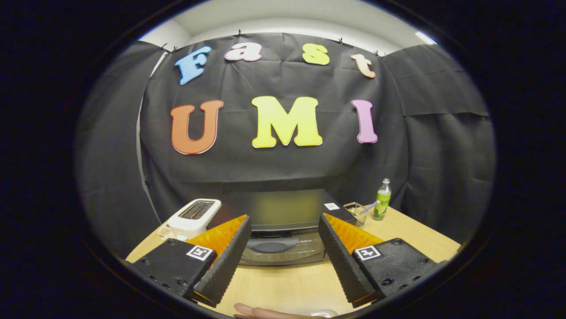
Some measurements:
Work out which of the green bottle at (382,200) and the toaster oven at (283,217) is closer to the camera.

toaster oven

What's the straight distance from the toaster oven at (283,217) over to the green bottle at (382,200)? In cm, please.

41.1

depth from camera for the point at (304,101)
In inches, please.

26.9

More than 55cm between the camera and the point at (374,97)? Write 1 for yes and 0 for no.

1

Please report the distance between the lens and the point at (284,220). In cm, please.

27.6

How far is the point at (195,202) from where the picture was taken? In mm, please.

404

